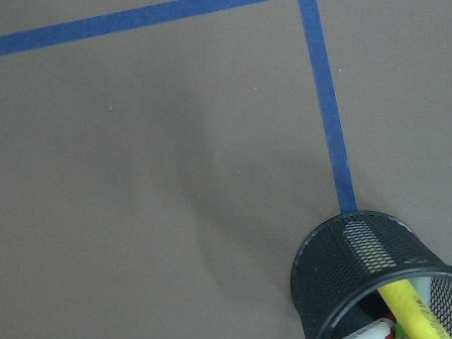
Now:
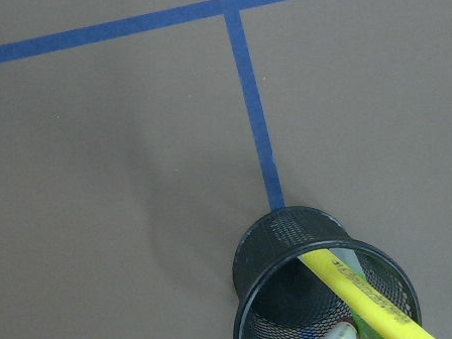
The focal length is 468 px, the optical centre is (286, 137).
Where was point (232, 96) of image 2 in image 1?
[303, 89]
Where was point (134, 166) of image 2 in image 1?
[192, 166]
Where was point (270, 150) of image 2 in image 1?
[344, 152]
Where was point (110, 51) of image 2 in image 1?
[168, 36]
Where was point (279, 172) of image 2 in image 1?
[353, 177]
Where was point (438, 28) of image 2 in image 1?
out of view
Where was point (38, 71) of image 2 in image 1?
[89, 56]
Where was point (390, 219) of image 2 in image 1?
out of view
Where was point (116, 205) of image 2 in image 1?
[171, 208]
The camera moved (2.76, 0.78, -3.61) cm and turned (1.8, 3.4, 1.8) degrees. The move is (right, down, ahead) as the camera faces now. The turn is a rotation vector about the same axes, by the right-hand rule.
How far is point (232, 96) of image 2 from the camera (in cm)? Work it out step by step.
Match in image 1: (303, 89)
Lens distortion: small
Without the rotation = (303, 89) rotated by (-1.8, -3.4, -1.8) degrees = (274, 104)
Shift in x = 274 - 232 = 42 px
Pixels from centre = 274 - 286 = -12 px
Depth = (focal length × move right - pixels from centre × move ahead) / shift = (468 × 2.76 - (-12) × (-3.61)) / 42 = (1291.68 - 43.32) / 42 = 1248.36 / 42 = 29.7 cm
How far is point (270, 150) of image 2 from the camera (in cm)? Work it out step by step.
Match in image 1: (344, 152)
Lens distortion: small
Without the rotation = (344, 152) rotated by (-1.8, -3.4, -1.8) degrees = (317, 165)
Shift in x = 317 - 270 = 47 px
Pixels from centre = 317 - 286 = 31 px
Depth = (focal length × move right - pixels from centre × move ahead) / shift = (468 × 2.76 - 31 × (-3.61)) / 47 = (1291.68 - (-111.91)) / 47 = 1403.59 / 47 = 29.9 cm
